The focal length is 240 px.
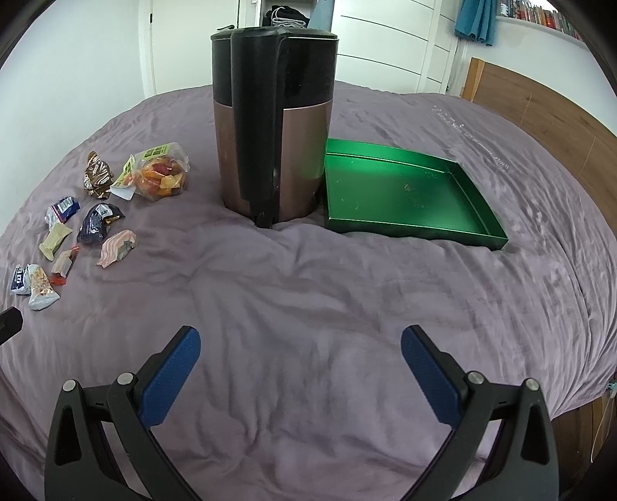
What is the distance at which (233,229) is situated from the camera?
249 millimetres

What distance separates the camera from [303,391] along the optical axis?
0.493 feet

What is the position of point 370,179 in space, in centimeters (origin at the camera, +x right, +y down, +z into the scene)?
(11.4, -13.0, 36.3)

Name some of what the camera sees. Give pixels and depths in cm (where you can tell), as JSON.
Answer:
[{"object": "fruit bag", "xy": [162, 175], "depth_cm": 26.9}, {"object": "empty green tray", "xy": [409, 193], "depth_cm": 35.0}, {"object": "wooden headboard", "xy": [540, 116]}]

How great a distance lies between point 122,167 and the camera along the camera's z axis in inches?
13.18

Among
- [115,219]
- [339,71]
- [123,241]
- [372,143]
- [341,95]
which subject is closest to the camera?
[123,241]

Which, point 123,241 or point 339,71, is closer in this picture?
point 123,241

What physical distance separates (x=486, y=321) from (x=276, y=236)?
0.817 feet

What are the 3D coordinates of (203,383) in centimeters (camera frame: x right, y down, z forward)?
(-7.2, 9.2, 14.8)

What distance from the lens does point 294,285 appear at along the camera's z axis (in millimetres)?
210

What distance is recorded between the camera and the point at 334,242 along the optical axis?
248mm

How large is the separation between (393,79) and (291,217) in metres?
1.57

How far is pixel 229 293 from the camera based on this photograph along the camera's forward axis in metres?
0.20

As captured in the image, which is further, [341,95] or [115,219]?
[341,95]

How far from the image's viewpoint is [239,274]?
21.4 centimetres

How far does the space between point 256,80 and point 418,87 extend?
174.5 centimetres

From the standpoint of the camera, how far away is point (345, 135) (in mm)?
450

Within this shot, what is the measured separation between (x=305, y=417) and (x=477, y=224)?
392 mm
